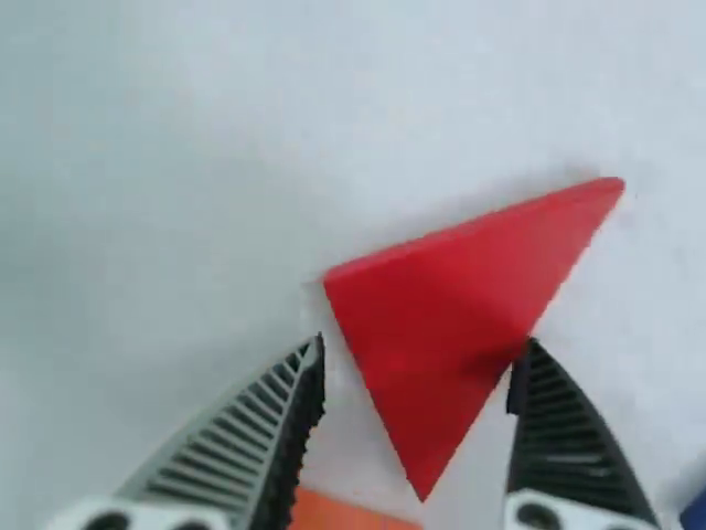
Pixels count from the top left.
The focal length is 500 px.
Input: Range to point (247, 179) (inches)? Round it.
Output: 5
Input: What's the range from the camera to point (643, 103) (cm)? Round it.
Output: 11
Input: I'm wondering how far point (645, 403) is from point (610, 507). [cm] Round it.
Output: 7
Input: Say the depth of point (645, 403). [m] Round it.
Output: 0.13
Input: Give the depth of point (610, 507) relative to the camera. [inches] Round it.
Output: 3
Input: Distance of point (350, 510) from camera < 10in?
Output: Yes
